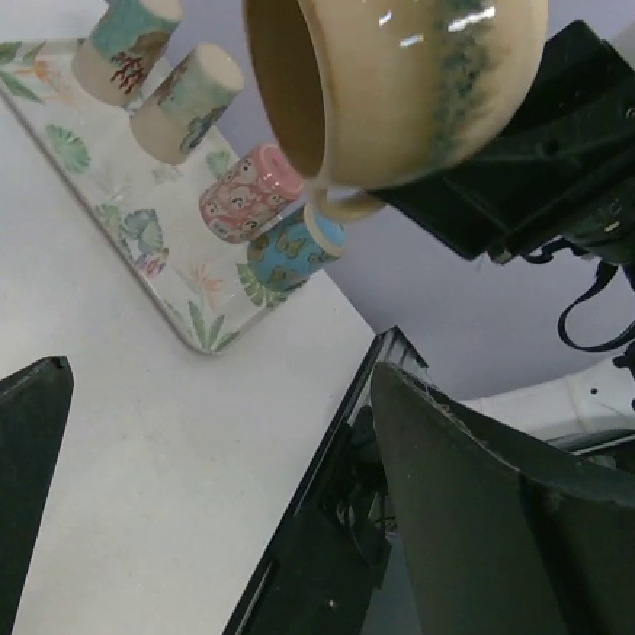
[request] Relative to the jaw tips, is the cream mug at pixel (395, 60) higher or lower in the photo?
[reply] Higher.
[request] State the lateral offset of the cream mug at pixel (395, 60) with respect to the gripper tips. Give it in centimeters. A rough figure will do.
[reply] 5 centimeters right.
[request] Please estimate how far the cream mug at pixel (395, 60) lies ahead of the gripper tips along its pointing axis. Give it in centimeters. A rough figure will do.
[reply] About 8 centimeters.
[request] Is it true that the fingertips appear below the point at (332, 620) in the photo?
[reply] No.
